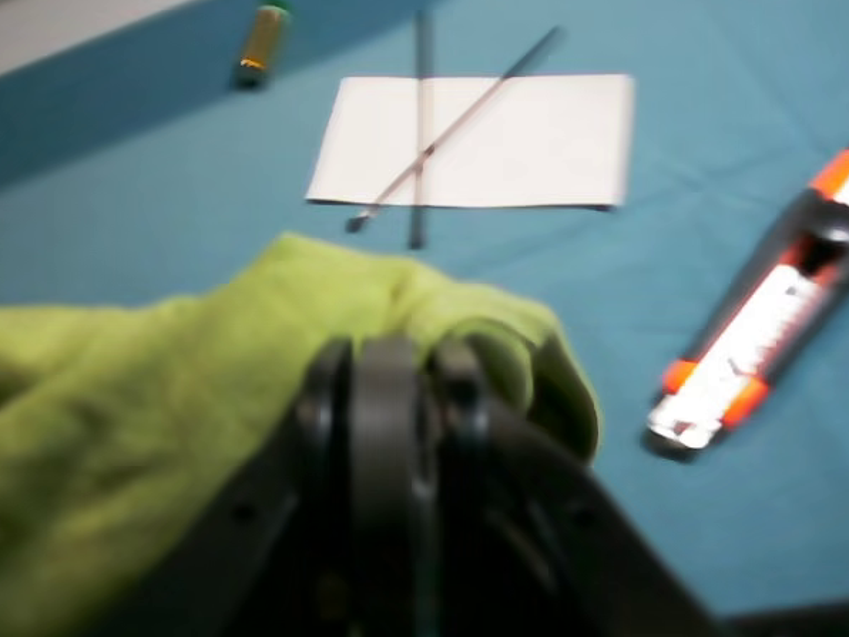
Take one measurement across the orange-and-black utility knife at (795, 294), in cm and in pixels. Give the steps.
Actual span ≈ 3.6 cm
Endpoints: (754, 255), (823, 321)
Apparent span = √((823 - 754)² + (321 - 255)²) = 95 px
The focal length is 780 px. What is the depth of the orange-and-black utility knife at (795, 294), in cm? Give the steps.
Depth = focal length × actual span / apparent span = 780 × 3.6 / 95 = 29.6 cm
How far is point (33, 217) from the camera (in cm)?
38.3
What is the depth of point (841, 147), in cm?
33.3
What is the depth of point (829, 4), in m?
0.371
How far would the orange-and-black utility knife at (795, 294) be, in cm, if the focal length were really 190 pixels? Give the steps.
Depth = focal length × actual span / apparent span = 190 × 3.6 / 95 = 7.2 cm
